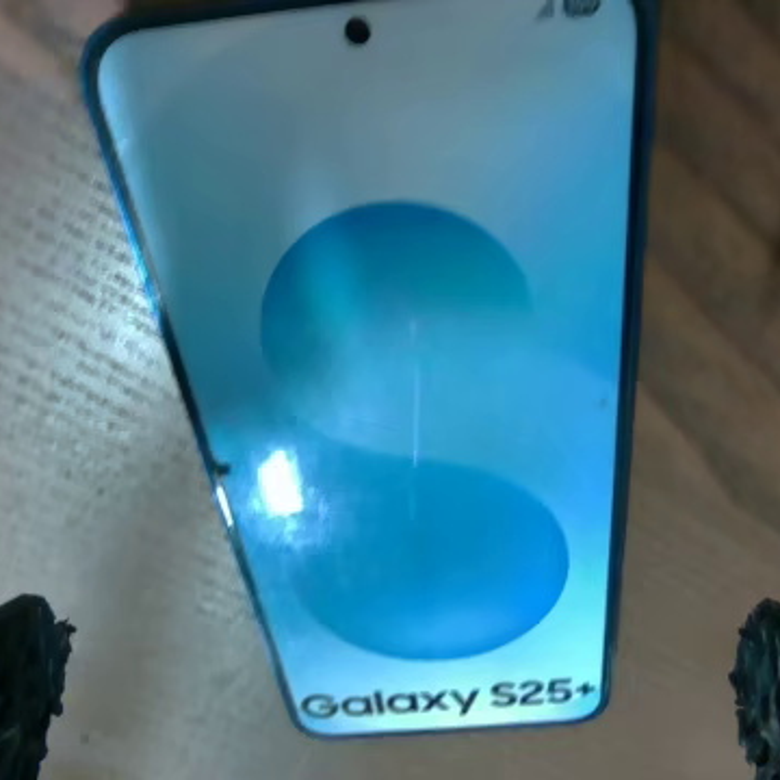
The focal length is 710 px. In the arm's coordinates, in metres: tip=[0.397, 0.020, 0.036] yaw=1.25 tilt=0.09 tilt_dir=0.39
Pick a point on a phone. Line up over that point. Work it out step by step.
Phone: pixel (373, 152)
Spot straight below the gripper: (389, 472)
Error right in the picture ≈ -0.003 m
Error up in the picture ≈ 0.056 m
Picture right, in the arm's axes = (cos(yaw), sin(yaw)) = (cos(1.25), sin(1.25)) = (0.315, 0.949)
Picture up, in the arm's axes = (-sin(yaw), cos(yaw)) = (-0.949, 0.315)
Move = error right × picture right + error up × picture up = -0.003 × (0.315, 0.949) + 0.056 × (-0.949, 0.315) = (-0.054, 0.015) m
New position = tip + move = (0.397, 0.020) + (-0.054, 0.015) = (0.343, 0.035) m
Length of the move = √((-0.054)² + 0.015²) = 0.056 m
Lined up already (within 0.02 m)? 0.056 ≥ 0.02, so no
